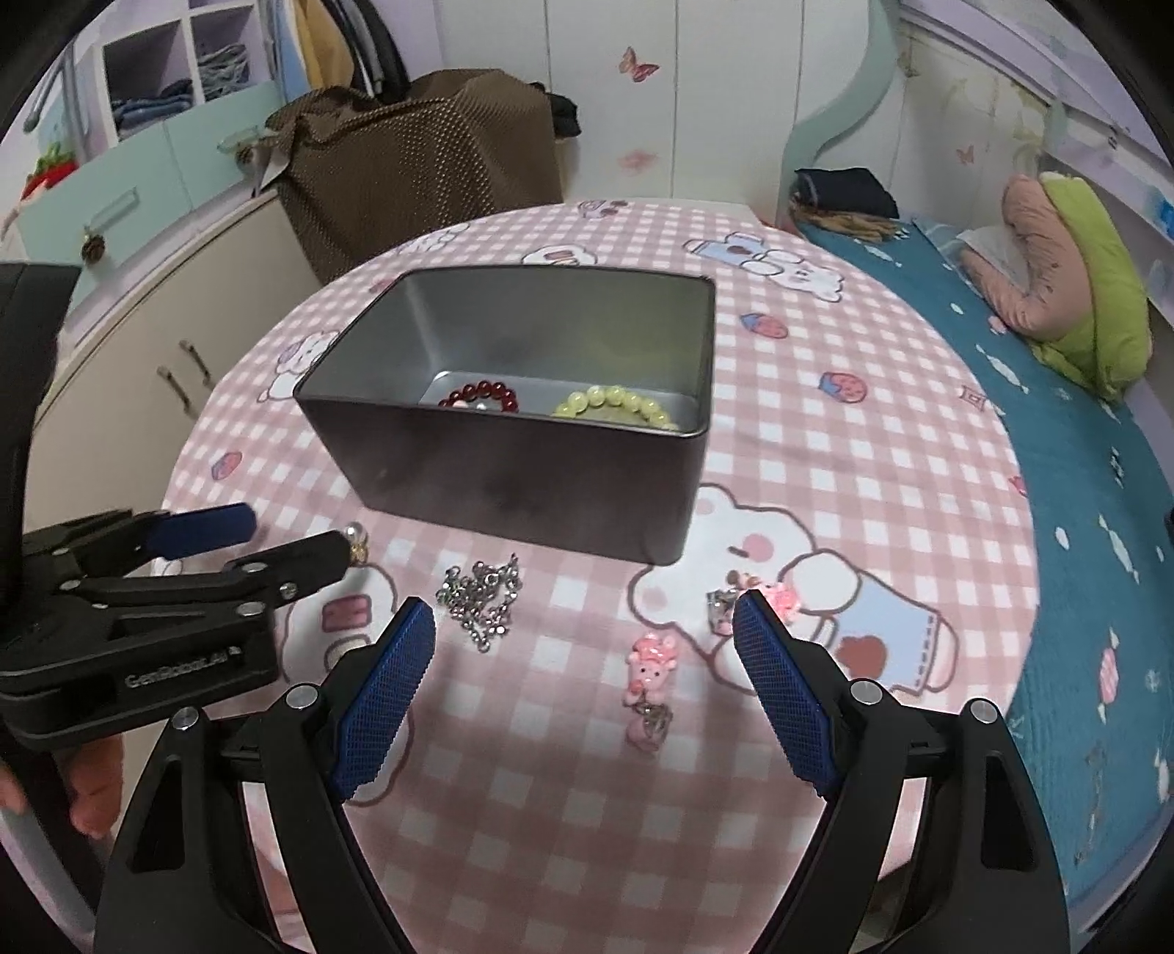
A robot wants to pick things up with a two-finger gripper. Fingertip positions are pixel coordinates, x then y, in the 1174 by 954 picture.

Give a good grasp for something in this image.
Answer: [[671, 407], [732, 420]]

